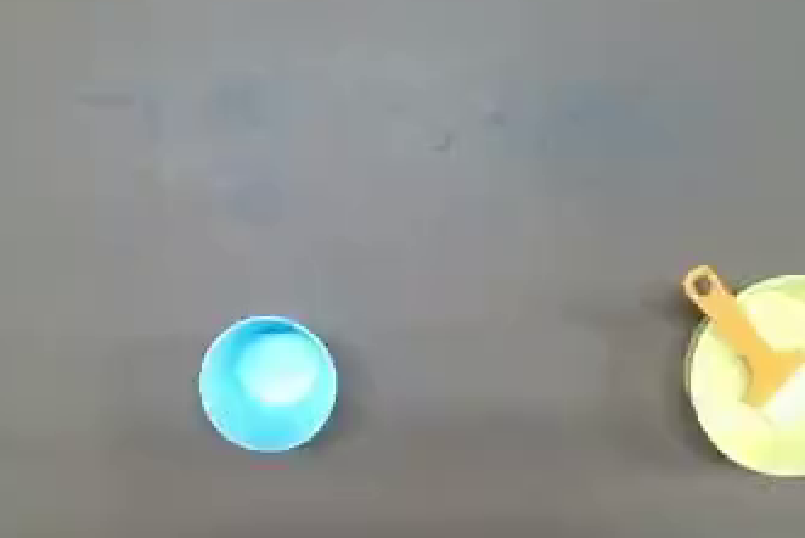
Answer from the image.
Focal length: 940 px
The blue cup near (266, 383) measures 0.08 m across.
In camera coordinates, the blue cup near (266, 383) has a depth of 0.60 m.
